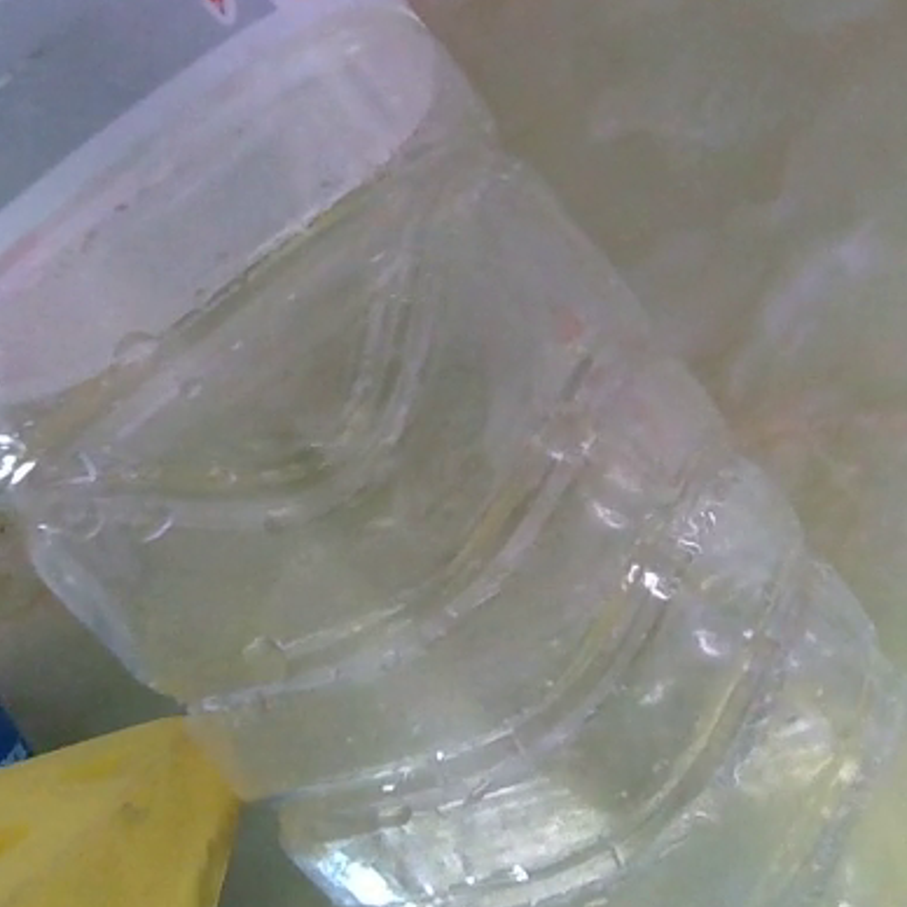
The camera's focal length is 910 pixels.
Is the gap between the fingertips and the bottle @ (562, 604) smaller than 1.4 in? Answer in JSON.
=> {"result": true}
